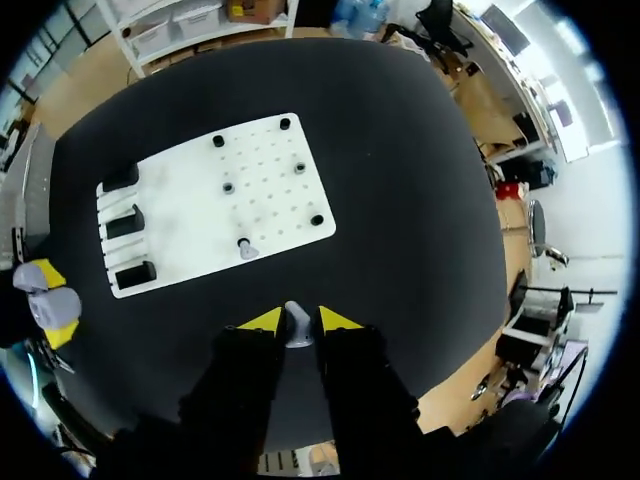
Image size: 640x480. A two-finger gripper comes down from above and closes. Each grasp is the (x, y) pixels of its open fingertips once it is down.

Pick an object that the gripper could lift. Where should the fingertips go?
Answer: [[239, 266], [259, 237]]

